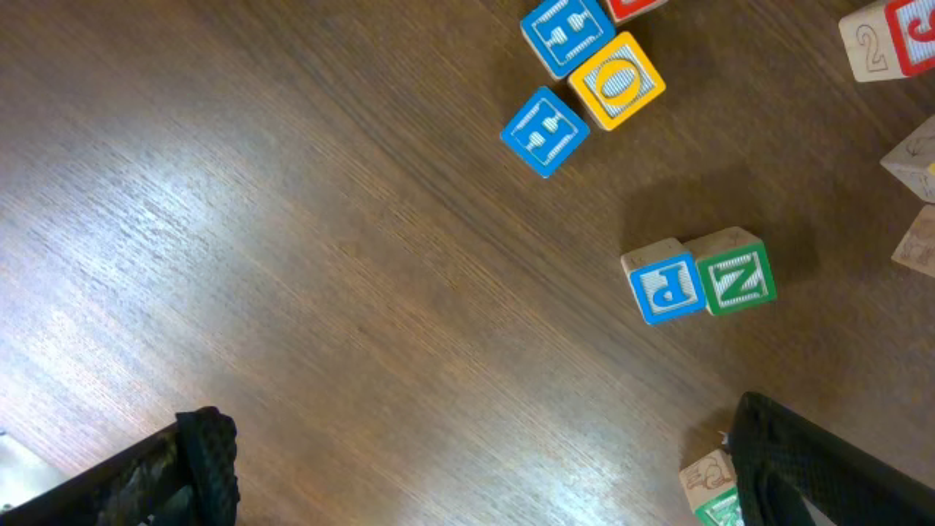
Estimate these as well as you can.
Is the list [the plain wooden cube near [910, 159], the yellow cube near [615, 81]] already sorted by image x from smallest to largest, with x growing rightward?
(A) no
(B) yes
A
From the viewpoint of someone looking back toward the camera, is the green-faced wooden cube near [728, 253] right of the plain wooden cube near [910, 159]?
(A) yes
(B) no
A
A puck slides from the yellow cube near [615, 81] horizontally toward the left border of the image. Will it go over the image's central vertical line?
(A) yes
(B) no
A
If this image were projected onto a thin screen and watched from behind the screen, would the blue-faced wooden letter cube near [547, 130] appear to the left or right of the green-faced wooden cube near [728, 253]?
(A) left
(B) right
B
